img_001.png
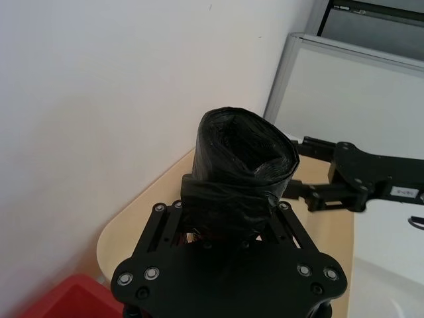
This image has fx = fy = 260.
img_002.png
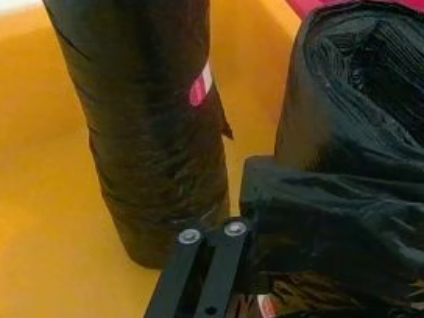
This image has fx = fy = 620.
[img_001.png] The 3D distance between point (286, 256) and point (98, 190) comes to 0.20 m.
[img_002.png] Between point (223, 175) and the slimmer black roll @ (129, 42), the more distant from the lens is point (223, 175).
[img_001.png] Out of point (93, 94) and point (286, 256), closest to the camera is point (286, 256).
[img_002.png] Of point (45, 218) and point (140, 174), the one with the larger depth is point (45, 218).
